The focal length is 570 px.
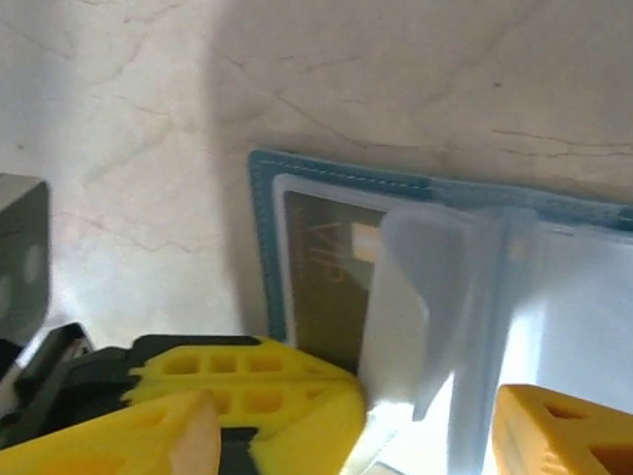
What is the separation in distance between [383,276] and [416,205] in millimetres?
23

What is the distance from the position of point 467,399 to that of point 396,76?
0.283ft

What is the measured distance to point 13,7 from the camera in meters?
0.217

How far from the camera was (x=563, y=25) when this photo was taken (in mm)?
112

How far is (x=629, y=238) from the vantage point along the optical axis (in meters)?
0.114

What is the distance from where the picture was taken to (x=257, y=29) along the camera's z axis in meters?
0.156

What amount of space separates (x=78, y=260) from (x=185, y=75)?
119 millimetres

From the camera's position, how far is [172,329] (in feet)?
0.767

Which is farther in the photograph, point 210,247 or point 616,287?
point 210,247

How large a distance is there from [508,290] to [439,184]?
0.099 ft

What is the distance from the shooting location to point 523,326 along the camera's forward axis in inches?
5.25

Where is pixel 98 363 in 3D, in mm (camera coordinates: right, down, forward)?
(-63, 36, 169)

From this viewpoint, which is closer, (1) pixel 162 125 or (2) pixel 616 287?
(2) pixel 616 287

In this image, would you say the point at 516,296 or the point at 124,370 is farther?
the point at 124,370

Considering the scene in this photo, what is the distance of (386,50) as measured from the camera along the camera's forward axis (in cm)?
13.6

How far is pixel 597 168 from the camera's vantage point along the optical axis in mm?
118

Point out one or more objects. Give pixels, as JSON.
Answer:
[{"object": "raised clear sleeve", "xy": [409, 290]}]

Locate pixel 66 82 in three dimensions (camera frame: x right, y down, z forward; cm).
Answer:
(-9.4, -5.9, 21.4)
